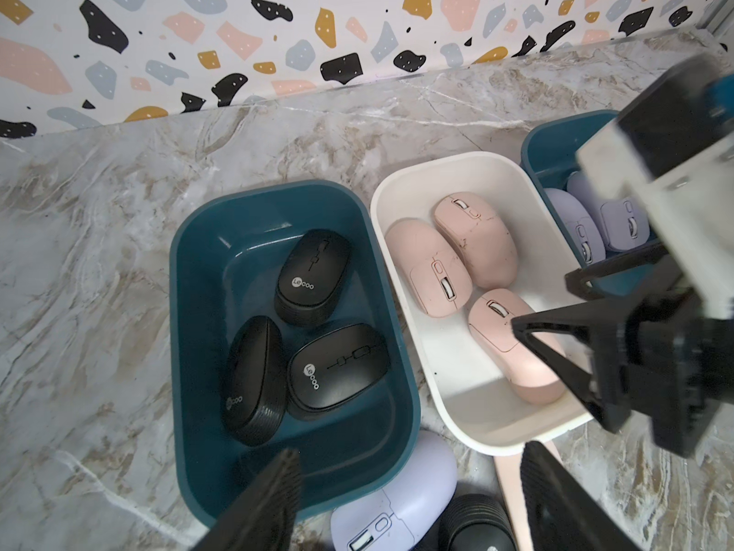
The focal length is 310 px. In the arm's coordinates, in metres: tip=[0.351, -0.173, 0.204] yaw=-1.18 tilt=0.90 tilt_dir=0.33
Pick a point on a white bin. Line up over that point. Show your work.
White bin: at (488, 418)
Spot straight below the gripper: (389, 446)
Offset right in the picture: about 0.090 m
Offset up in the picture: about 0.020 m
Picture right, in the arm's axes = (cos(yaw), sin(yaw)) = (cos(-1.18), sin(-1.18)) = (0.381, -0.925)
Picture up, in the arm's axes = (-sin(yaw), cos(yaw)) = (0.925, 0.381)
Move = offset right * picture right + offset up * picture up = 0.090 * (0.381, -0.925) + 0.020 * (0.925, 0.381) = (0.053, -0.076) m
New position = tip + move = (0.351, -0.173) + (0.053, -0.076) = (0.404, -0.249) m
Distance to move = sqrt(0.053^2 + (-0.076)^2) = 0.093 m
Lined up to begin with (within 0.02 m)? 0.093 >= 0.02, so no
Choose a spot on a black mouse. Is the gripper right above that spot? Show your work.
Black mouse: at (314, 270)
Spot straight below the gripper: (389, 446)
Offset right in the picture: about -0.072 m
Offset up in the picture: about 0.138 m
Picture right, in the arm's axes = (cos(yaw), sin(yaw)) = (cos(-1.18), sin(-1.18)) = (0.381, -0.925)
Picture up, in the arm's axes = (-sin(yaw), cos(yaw)) = (0.925, 0.381)
Move = offset right * picture right + offset up * picture up = -0.072 * (0.381, -0.925) + 0.138 * (0.925, 0.381) = (0.100, 0.119) m
New position = tip + move = (0.351, -0.173) + (0.100, 0.119) = (0.451, -0.054) m
Distance to move = sqrt(0.100^2 + 0.119^2) = 0.155 m
Lined up (within 0.02 m)? 0.155 >= 0.02, so no
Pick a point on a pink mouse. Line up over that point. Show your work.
Pink mouse: at (537, 385)
Spot straight below the gripper: (389, 446)
Offset right in the picture: about 0.129 m
Offset up in the picture: about 0.044 m
Picture right, in the arm's axes = (cos(yaw), sin(yaw)) = (cos(-1.18), sin(-1.18)) = (0.381, -0.925)
Picture up, in the arm's axes = (-sin(yaw), cos(yaw)) = (0.925, 0.381)
Move = offset right * picture right + offset up * picture up = 0.129 * (0.381, -0.925) + 0.044 * (0.925, 0.381) = (0.090, -0.103) m
New position = tip + move = (0.351, -0.173) + (0.090, -0.103) = (0.441, -0.276) m
Distance to move = sqrt(0.090^2 + (-0.103)^2) = 0.137 m
Lined up to begin with (within 0.02 m)? 0.137 >= 0.02, so no
